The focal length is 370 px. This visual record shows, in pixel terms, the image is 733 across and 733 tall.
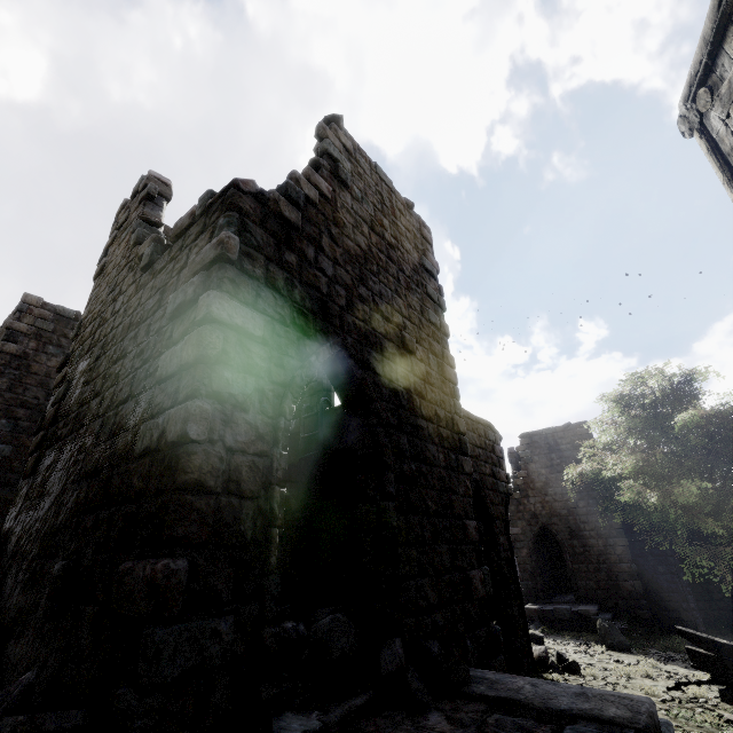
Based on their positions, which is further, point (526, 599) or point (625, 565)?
point (526, 599)

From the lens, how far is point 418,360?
7.34 meters

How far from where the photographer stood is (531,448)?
2427 cm

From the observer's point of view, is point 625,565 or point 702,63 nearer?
point 702,63

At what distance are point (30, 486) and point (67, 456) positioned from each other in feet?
5.12

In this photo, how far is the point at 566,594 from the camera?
23.5 meters

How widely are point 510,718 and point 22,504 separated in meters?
7.41

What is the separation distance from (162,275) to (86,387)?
7.64 feet

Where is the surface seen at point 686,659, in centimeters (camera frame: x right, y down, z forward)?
(1045, 955, 1196)

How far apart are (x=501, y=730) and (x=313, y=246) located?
19.3ft

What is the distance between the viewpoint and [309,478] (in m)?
9.84

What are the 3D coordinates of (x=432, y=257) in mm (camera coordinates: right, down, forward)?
(1780, -2956, 9906)

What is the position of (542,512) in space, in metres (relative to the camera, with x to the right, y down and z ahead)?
(10.85, 9.01, 22.62)

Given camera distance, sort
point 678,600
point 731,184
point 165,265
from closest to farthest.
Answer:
1. point 731,184
2. point 165,265
3. point 678,600

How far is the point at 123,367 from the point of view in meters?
5.04

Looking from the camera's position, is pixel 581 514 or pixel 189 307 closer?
pixel 189 307

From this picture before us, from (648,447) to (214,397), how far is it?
20519mm

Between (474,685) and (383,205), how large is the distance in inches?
333

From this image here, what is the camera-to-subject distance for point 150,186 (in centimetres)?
813

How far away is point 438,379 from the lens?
780 centimetres

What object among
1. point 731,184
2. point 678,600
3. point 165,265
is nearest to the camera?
point 731,184

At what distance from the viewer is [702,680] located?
7914mm

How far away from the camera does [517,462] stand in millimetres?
28578
